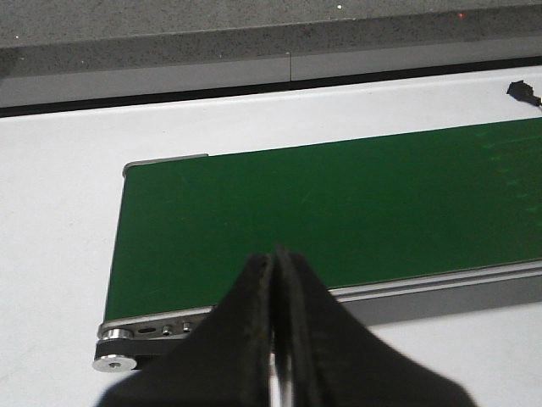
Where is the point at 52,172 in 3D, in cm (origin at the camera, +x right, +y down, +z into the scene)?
(-25.4, -1.4, 48.4)

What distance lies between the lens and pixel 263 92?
22.50 inches

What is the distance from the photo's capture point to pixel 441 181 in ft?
1.181

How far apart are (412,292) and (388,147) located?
141mm

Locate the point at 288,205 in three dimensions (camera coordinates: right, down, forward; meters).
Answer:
(0.014, 0.018, 0.351)

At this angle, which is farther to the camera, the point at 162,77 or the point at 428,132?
the point at 162,77

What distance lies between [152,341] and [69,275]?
0.155m

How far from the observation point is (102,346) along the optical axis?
0.902 ft

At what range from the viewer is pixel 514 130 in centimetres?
39.7

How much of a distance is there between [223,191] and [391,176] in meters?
0.149

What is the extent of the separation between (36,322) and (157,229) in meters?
0.139

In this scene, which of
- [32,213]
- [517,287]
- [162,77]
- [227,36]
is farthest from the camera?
[162,77]

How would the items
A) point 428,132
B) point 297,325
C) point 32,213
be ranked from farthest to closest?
point 32,213
point 428,132
point 297,325

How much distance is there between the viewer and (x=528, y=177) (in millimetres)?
357

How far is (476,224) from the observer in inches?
12.96

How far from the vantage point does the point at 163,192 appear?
0.366 meters

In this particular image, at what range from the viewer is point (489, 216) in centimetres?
33.3

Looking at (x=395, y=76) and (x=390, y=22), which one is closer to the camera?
(x=390, y=22)

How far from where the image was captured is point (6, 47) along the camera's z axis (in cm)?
49.0

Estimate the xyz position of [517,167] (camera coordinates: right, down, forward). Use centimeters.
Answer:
(21.4, -1.5, 36.5)

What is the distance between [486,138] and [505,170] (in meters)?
0.040

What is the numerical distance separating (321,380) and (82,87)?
569mm

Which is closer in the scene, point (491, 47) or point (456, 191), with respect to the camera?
point (456, 191)
